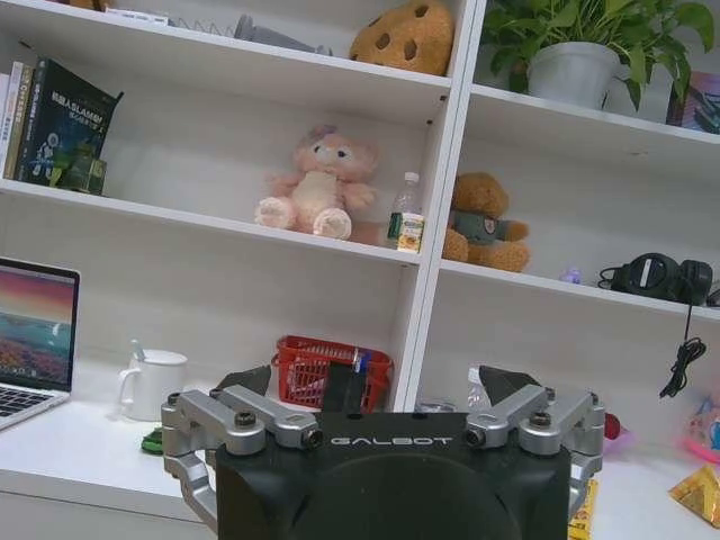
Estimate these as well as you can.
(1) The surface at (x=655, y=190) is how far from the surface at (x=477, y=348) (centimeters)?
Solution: 60.1 cm
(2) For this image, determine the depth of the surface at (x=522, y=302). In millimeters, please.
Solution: 1087 mm
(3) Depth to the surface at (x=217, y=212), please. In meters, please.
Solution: 1.061 m
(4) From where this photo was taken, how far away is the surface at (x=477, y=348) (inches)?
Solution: 42.7 in
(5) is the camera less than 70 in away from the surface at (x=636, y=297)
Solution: yes
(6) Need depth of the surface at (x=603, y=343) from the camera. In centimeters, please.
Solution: 109.3 cm
